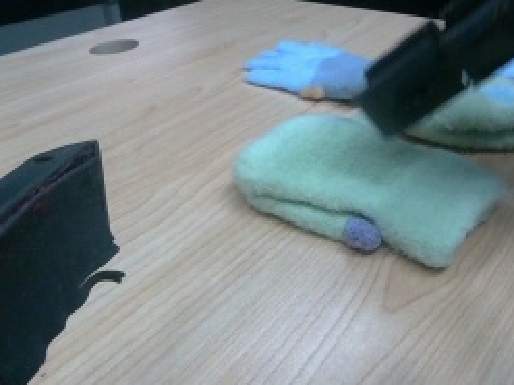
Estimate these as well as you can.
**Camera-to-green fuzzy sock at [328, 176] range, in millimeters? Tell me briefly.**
That's 201 millimeters.

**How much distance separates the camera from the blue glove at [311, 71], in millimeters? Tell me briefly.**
That's 342 millimeters.

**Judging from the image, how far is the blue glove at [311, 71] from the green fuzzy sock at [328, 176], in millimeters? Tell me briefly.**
158 millimeters

